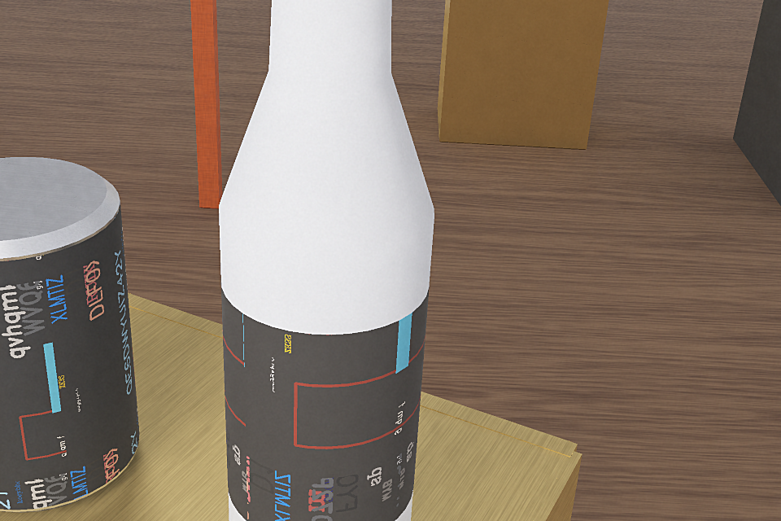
please estimate depth for the surface at <498, 450>
[metres] No need to be exact.
Answer:
Around 0.42 m.
What's the range from the camera to the surface at <559, 314> (metres)? No need to be exact.
Answer:
Around 2.15 m.
Tell which is farther away: the surface at <356, 1> or the surface at <425, 357>.
Answer:
The surface at <425, 357>.
Nearer to camera: the surface at <600, 245>, or the surface at <15, 388>?
Answer:
The surface at <15, 388>.
Are the camera and the surface at <384, 216> separated by more than 0.2 m?
Answer:
Yes.
